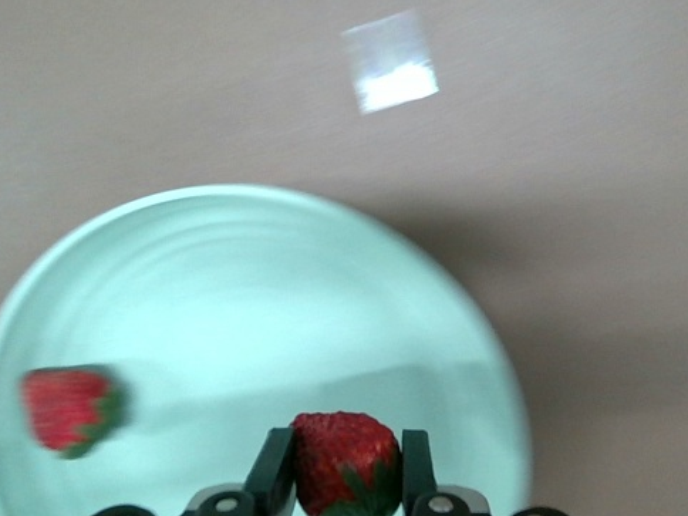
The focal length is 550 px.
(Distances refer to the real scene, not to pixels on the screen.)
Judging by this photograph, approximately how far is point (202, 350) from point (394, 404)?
77 millimetres

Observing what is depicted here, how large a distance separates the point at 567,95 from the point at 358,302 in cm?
10.4

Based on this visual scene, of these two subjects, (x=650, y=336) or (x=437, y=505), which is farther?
(x=650, y=336)

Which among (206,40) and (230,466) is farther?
(230,466)

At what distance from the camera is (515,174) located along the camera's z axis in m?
0.194

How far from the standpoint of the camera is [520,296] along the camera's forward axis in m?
0.201

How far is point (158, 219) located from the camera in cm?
19.6

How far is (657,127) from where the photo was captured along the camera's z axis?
18.4 cm

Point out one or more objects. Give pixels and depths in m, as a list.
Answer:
- plate [249, 290]: 0.210 m
- strawberry [343, 472]: 0.143 m

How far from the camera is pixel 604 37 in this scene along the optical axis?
0.596 ft

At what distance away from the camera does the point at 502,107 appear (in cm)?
19.0

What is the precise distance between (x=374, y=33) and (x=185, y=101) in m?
0.073

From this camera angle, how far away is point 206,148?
207mm

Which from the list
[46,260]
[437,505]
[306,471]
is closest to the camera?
[437,505]

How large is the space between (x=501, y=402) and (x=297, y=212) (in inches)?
3.76

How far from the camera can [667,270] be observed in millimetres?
192

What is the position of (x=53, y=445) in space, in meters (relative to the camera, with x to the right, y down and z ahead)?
(-0.104, 0.067, 0.203)

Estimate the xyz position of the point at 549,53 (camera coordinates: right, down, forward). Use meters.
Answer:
(0.071, -0.071, 0.185)
